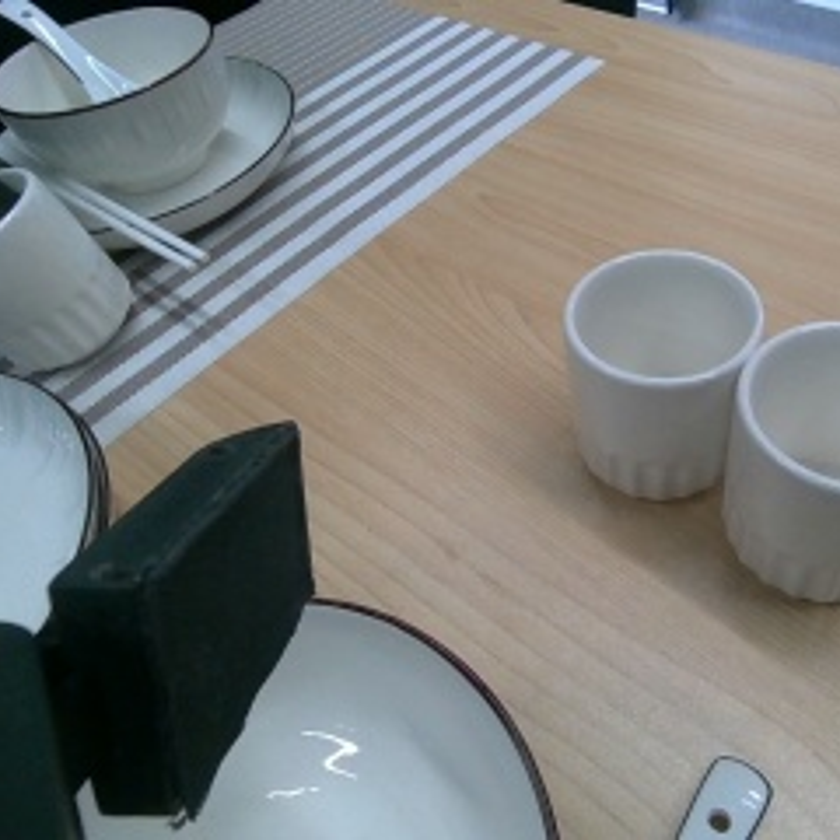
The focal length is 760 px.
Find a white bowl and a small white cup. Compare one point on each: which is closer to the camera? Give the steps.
White bowl: at (127, 141), depth ≈ 36.9 cm
Small white cup: at (26, 278), depth ≈ 30.7 cm
Comparison: 30.7 < 36.9
Closer: small white cup
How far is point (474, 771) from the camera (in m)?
0.165
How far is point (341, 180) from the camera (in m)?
0.426
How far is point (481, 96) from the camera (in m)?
0.470
